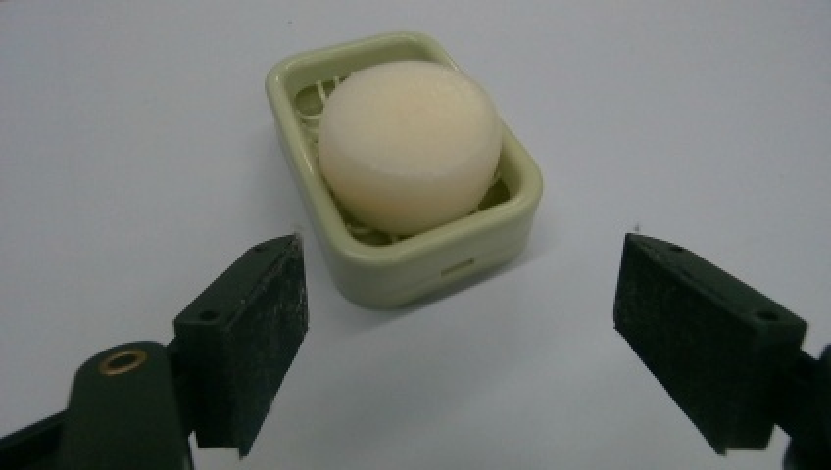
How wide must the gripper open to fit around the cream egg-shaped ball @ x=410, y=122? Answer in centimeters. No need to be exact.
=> About 6 cm
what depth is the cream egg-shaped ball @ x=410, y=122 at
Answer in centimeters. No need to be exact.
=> About 15 cm
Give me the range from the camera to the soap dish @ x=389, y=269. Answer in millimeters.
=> About 144 mm
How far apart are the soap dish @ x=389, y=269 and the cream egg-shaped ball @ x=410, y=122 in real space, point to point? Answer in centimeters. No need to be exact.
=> About 5 cm
